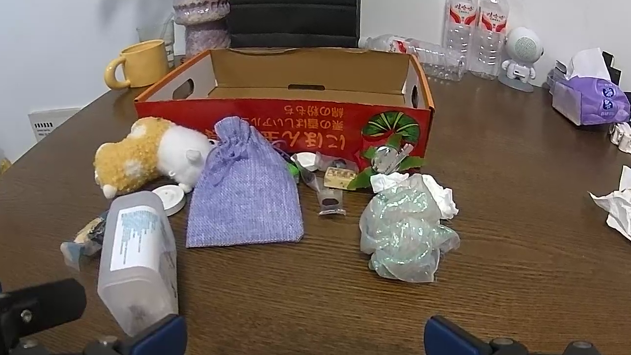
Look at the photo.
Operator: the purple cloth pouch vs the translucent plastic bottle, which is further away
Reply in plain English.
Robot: Between the purple cloth pouch and the translucent plastic bottle, the greater distance from the camera belongs to the purple cloth pouch.
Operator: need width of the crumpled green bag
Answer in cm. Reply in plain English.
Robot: In reality, the crumpled green bag is 6.0 centimetres wide.
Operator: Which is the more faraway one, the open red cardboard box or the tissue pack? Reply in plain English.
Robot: When the open red cardboard box and the tissue pack are compared by camera distance, the farther is the tissue pack.
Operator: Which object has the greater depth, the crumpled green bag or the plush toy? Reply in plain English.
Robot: Comparing the crumpled green bag with the plush toy, the object at greater depth is the plush toy.
